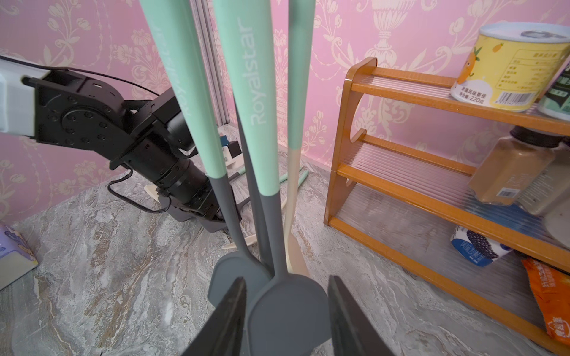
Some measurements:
claw alignment to the spatula at x=169, y=15:
0.04m to the left, 0.10m up
remaining gripper advance to the spatula at x=169, y=15:
0.02m
